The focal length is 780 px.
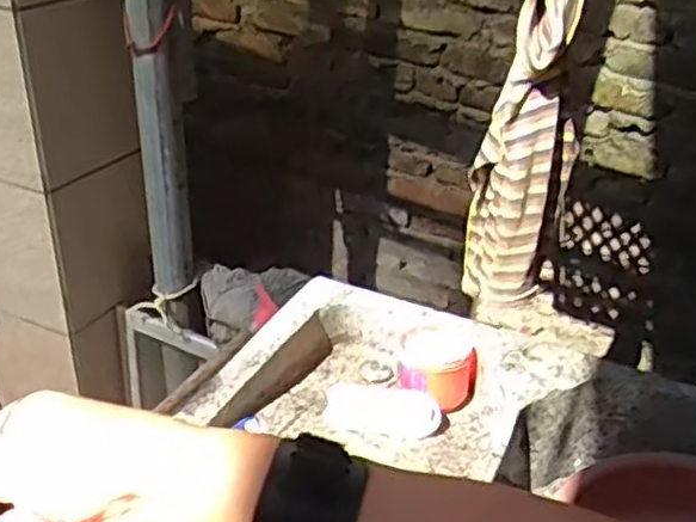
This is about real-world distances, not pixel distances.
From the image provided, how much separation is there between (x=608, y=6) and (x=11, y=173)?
1.19m

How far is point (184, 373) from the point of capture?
176.1 centimetres

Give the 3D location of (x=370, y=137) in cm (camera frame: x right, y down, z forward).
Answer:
(5.8, -30.2, 195.3)

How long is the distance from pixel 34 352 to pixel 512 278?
1.10m

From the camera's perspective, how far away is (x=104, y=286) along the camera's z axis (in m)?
1.63

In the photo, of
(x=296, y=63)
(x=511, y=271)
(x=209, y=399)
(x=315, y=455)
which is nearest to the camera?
(x=315, y=455)

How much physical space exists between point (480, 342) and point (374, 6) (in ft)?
3.32

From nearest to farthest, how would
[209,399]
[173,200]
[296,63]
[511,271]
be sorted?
[209,399]
[511,271]
[173,200]
[296,63]

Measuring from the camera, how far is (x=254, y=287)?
1.50 metres

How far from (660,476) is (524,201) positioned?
15.93 inches

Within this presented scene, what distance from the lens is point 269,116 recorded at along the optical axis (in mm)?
2037

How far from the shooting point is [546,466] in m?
1.10

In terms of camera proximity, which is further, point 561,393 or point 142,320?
point 142,320

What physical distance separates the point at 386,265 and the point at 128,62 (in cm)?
93.5

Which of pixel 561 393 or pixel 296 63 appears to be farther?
pixel 296 63

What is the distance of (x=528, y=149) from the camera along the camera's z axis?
3.369 ft

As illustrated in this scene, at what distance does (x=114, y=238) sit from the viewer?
5.170ft

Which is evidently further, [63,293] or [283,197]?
[283,197]

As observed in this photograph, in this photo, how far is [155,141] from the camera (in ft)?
4.71

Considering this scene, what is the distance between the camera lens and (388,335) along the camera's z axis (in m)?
1.18

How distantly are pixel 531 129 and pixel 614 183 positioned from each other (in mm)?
830

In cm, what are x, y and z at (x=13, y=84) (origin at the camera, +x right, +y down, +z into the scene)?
(-54.9, -28.9, 134.8)

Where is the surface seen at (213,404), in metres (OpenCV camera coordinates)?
(-0.160, 0.171, 0.935)
